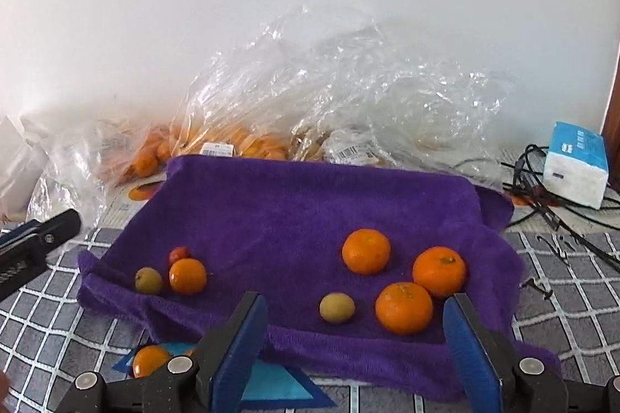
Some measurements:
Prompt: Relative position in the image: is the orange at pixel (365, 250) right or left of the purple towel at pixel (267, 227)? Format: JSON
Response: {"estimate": "right"}

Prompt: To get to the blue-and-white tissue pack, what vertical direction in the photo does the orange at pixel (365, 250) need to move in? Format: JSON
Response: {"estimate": "up"}

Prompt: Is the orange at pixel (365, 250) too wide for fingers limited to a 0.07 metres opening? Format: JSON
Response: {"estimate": false}

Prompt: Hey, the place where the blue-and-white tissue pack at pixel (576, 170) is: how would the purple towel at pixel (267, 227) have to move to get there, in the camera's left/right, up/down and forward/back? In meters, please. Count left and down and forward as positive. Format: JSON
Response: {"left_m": -0.363, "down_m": -0.067, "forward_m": 0.025}

